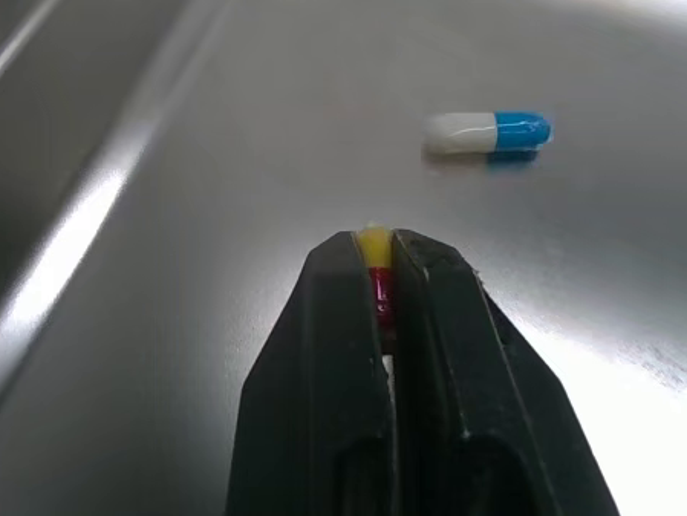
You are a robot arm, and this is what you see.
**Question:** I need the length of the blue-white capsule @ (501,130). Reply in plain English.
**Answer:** Physically, the blue-white capsule @ (501,130) is about 2.3 centimeters in length.

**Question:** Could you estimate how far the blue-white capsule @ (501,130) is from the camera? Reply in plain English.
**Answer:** The estimated depth of the blue-white capsule @ (501,130) from the camera is 11.2 centimeters.

